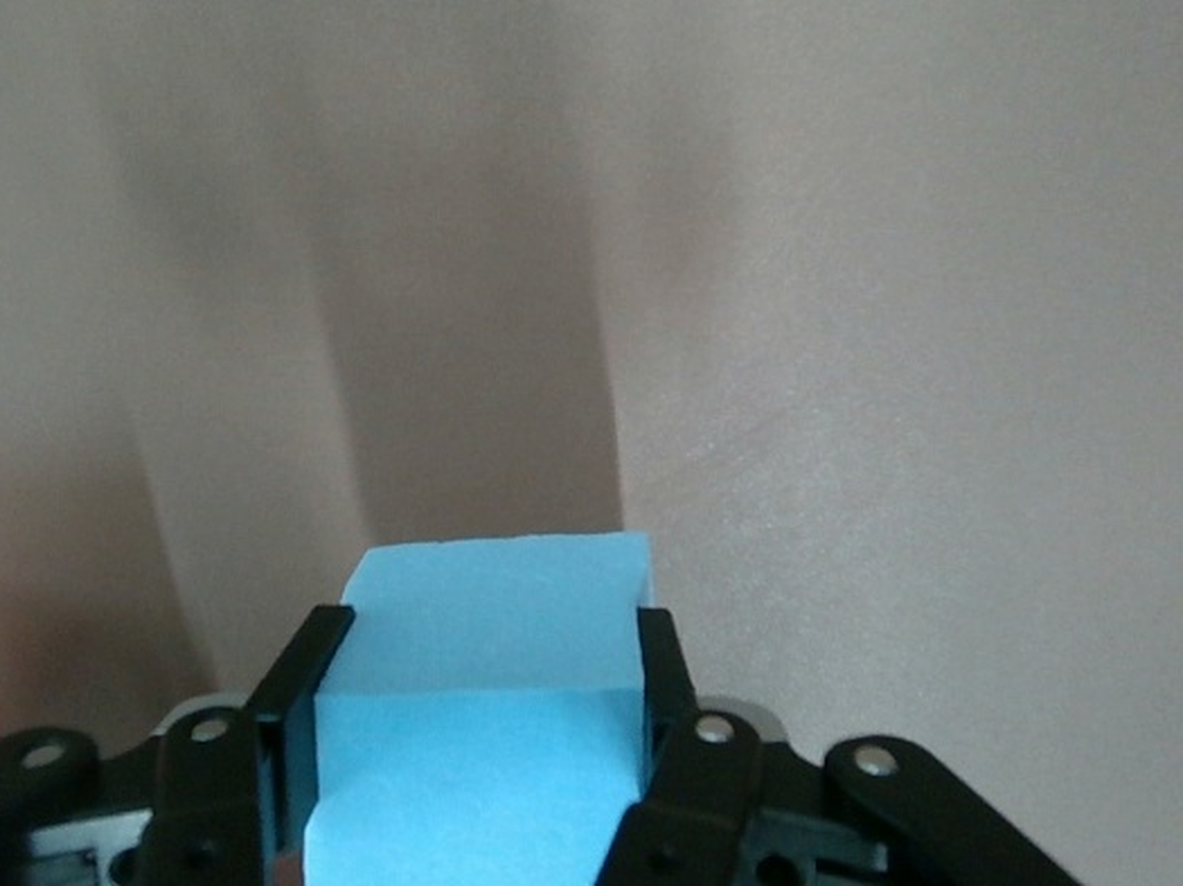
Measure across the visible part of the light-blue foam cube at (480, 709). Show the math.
Actual size: about 4.8 cm
Edge pixels: (316, 709), (645, 709)
Size in the image = 645 - 316 = 329 px
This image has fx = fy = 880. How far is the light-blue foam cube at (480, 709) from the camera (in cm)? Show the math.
Distance from the camera = focal length * actual size / size in the image = 880 * 4.8 / 329 = 12.8 cm
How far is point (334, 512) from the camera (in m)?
0.232
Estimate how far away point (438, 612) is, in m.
0.150
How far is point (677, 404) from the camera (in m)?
0.215
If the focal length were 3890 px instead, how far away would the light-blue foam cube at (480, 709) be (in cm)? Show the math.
Distance from the camera = focal length * actual size / size in the image = 3890 * 4.8 / 329 = 56.8 cm
